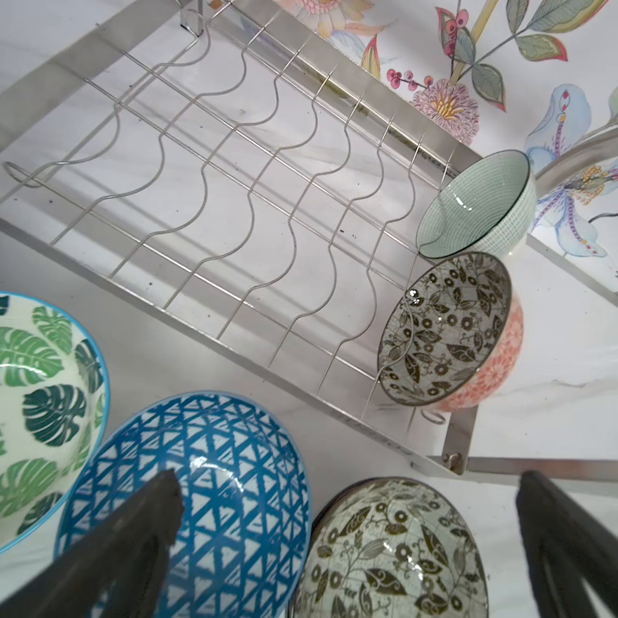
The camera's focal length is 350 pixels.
can u tell if the celadon bowl at <474, 206> is left or right of gripper right
How far must I push the gripper forward so the fingertips line up with the celadon bowl at <474, 206> (millimetres)? Just the number. 268
